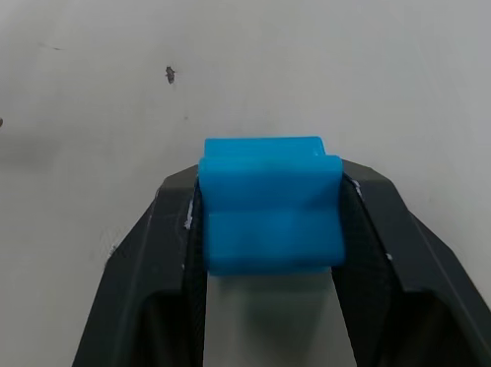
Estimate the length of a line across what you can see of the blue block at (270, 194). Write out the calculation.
True span ≈ 3.1 cm
Opposite edges: (269, 138), (273, 273)
Span in pixels = √((273 - 269)² + (273 - 138)²) = 135 px
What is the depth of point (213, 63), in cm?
13.6
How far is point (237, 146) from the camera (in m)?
0.092
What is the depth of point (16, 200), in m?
0.117
